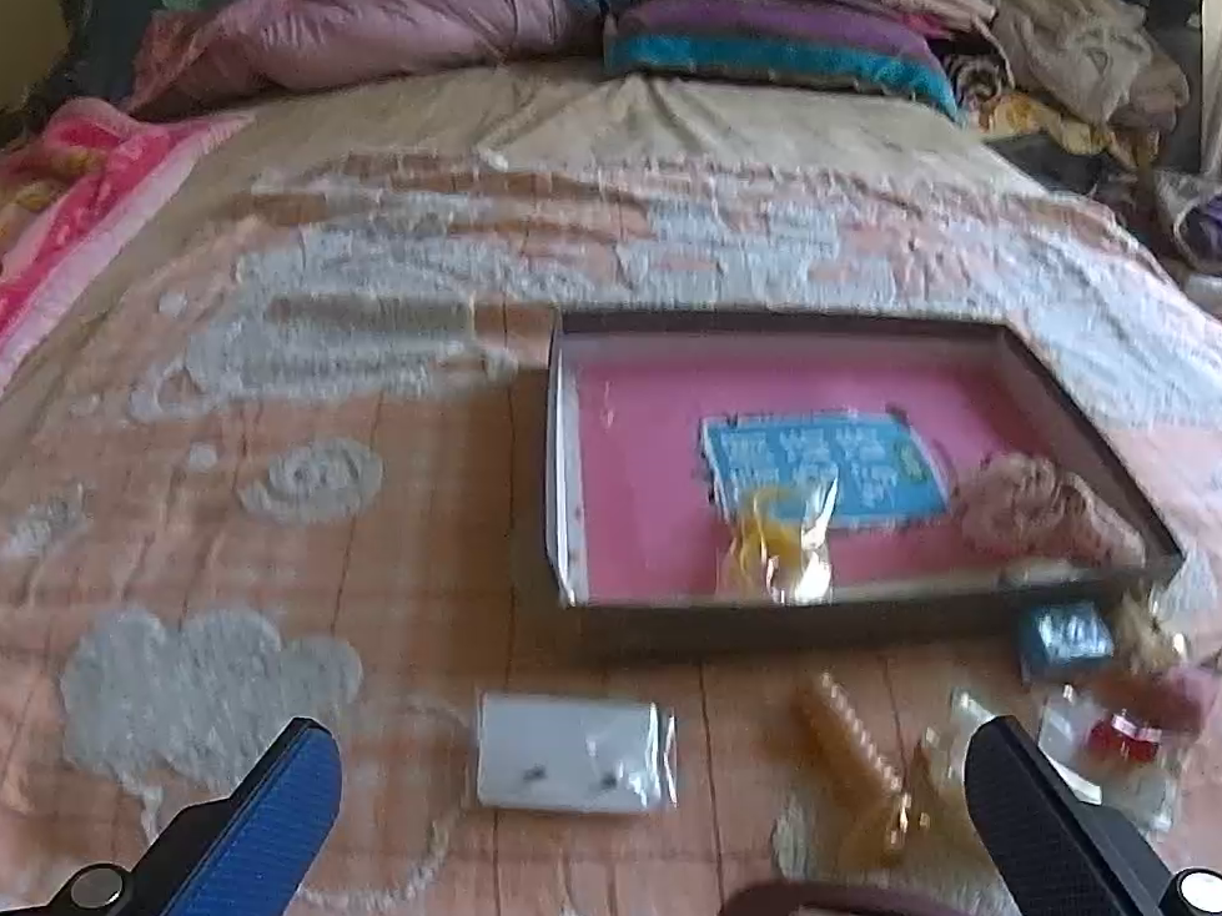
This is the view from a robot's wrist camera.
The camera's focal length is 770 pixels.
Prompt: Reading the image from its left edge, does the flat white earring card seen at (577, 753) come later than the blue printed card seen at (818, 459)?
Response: No.

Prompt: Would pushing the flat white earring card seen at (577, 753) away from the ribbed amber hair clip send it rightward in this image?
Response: No.

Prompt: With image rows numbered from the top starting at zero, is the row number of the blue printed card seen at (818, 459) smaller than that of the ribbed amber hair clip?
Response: Yes.

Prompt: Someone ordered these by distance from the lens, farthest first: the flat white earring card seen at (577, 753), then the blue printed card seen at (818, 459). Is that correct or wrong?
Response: Wrong.

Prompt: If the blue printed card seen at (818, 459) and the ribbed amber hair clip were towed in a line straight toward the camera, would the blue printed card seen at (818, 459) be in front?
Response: No.

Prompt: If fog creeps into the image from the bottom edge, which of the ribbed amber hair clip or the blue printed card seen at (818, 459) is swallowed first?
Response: The ribbed amber hair clip.

